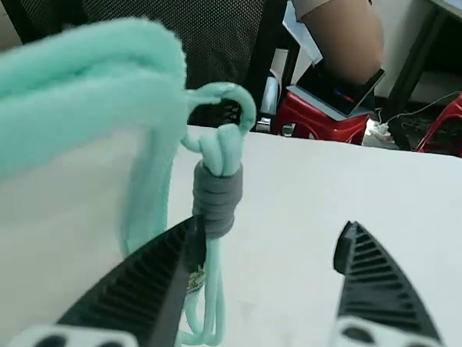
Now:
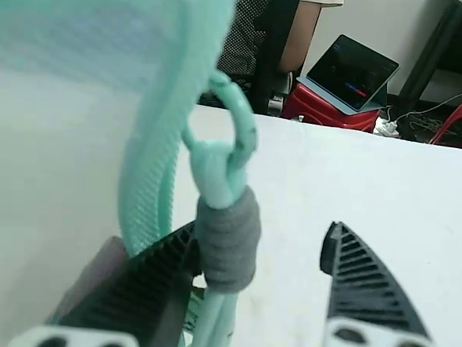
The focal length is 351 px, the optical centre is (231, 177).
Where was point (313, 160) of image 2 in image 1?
[299, 171]
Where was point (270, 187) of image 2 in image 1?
[260, 199]
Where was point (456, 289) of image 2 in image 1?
[435, 286]
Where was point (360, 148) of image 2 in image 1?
[344, 157]
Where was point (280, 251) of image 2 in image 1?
[270, 259]
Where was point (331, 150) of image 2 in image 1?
[316, 161]
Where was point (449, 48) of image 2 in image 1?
[434, 50]
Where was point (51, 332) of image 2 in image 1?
on the gripper
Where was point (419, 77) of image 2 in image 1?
[406, 80]
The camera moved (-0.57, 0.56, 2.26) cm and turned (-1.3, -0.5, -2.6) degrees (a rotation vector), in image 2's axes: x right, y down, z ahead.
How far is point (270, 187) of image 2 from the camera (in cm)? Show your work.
Same point in image 1: (260, 199)
Lens distortion: small
Without the rotation = (260, 199) rotated by (1.3, 0.5, 2.6) degrees = (262, 192)
Parallax in x = 262 - 270 = -8 px, too small to triangulate
Estimated depth: about 31.0 cm
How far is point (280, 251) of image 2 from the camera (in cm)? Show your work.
Same point in image 1: (270, 259)
Lens distortion: small
Without the rotation = (270, 259) rotated by (1.3, 0.5, 2.6) degrees = (269, 252)
Parallax in x = 269 - 280 = -11 px
Pixels from centre = 269 - 231 = 38 px
Depth = (focal length * move right - pixels from centre * move ahead) / parallax = (351 * (-0.57) - 38 * 2.26) / (-11) = (-200.07 - 85.88) / (-11) = -285.95 / (-11) = 26.0 cm
